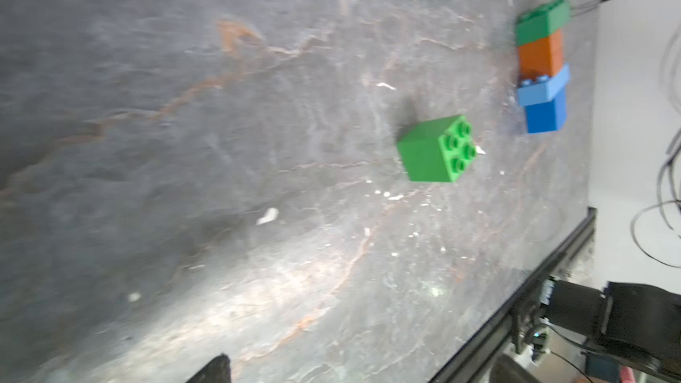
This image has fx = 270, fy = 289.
Should the hand be moved left or right to match up with the blue brick at (545,115)?
right
Should the hand be moved left or right to match up with the green square brick at (438,150)?
right
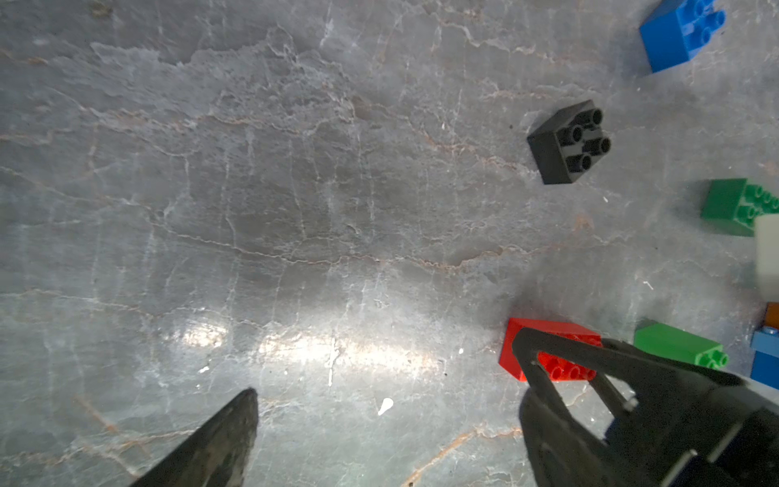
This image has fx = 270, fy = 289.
Should the hand be moved left or right to match up with the blue brick at (680,27)?
right
Should the hand be moved left or right to match up with the green square brick at (661,340)?
right
